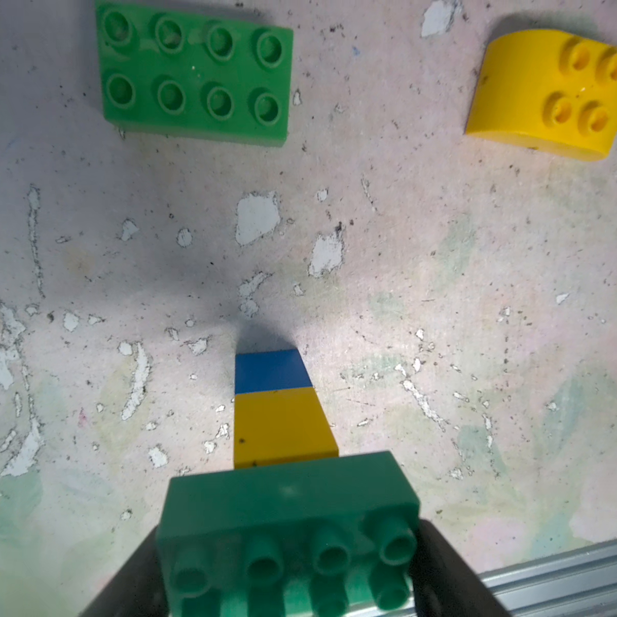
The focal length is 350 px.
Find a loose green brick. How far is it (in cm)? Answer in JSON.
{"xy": [193, 75], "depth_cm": 11.6}
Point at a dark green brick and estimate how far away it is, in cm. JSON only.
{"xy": [291, 502], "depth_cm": 8.0}
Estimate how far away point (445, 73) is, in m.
0.138
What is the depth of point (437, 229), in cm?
15.9
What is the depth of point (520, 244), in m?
0.165
